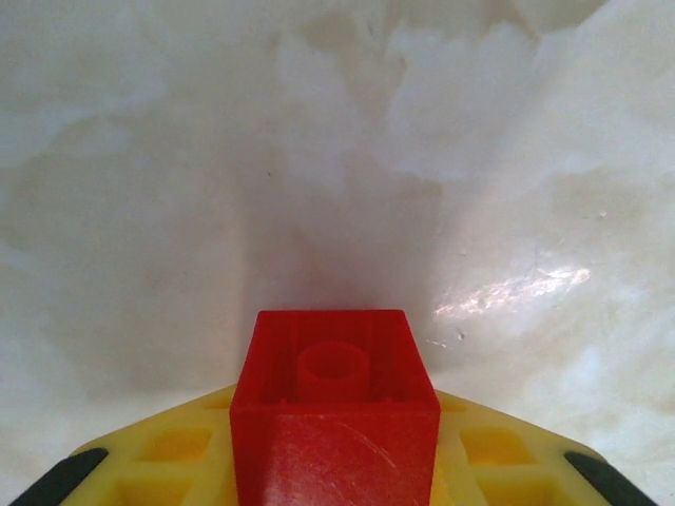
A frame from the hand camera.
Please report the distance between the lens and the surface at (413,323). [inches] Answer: 3.9 inches.
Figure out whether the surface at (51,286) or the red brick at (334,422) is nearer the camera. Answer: The red brick at (334,422).
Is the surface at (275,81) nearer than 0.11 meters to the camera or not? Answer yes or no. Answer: Yes.
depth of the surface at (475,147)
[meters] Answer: 0.087 meters.
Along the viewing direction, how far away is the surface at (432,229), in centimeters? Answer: 9.3 centimeters.
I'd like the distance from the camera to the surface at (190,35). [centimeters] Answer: 7.7 centimeters.
